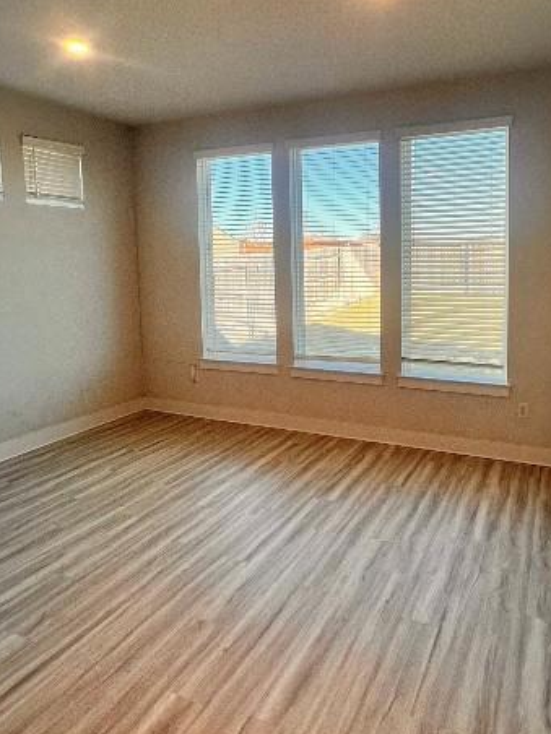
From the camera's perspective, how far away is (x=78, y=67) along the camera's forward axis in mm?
3617

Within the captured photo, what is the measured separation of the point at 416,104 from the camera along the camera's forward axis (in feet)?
12.0

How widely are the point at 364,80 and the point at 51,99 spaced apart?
271 centimetres

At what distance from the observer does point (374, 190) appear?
397cm

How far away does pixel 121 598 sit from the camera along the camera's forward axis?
2.63 m

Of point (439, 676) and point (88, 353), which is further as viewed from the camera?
point (88, 353)

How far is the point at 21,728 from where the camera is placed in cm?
200

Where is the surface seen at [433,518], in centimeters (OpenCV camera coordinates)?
(97, 89, 308)

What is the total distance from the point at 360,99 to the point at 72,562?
376 centimetres

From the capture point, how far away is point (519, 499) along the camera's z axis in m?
3.22

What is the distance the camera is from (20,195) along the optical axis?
4359 mm

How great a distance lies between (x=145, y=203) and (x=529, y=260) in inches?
149

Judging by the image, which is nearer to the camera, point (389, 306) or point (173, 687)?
point (173, 687)

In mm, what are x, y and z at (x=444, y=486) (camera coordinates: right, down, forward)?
(1190, 800, 3487)

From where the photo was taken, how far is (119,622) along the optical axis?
246 cm

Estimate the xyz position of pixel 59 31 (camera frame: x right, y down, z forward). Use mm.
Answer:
(-1294, -2057, 3044)

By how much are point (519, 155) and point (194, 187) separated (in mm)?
3037

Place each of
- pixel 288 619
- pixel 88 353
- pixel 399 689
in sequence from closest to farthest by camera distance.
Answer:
pixel 399 689 < pixel 288 619 < pixel 88 353

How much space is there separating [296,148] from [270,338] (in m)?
1.76

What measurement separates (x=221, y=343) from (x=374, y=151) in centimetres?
241

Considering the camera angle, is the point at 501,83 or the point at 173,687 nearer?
the point at 173,687

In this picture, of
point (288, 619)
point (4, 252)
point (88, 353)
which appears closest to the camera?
point (288, 619)

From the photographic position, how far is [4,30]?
3053 millimetres
